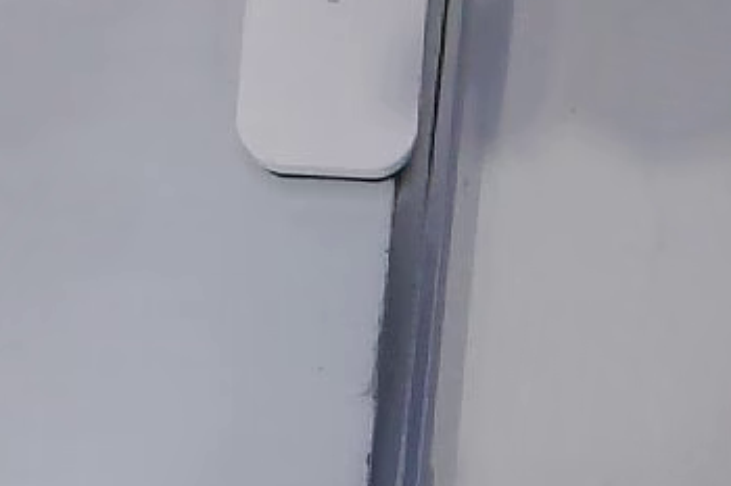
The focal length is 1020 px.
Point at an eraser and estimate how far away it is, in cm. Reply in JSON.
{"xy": [335, 36], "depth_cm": 34.3}
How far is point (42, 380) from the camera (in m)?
0.360
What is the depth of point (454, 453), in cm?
35.3
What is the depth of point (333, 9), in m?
0.344
